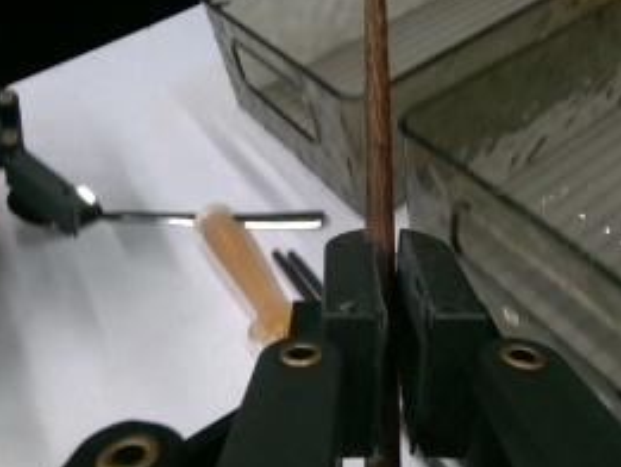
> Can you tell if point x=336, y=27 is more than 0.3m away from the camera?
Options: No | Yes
Yes
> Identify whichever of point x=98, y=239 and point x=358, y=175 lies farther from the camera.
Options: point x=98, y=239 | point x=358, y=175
point x=98, y=239
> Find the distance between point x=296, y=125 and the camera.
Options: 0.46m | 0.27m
0.27m
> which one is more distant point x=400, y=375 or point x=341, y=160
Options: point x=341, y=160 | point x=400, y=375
point x=341, y=160
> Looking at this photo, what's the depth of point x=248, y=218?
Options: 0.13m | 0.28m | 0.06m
0.28m
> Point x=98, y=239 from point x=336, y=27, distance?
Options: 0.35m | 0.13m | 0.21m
0.21m
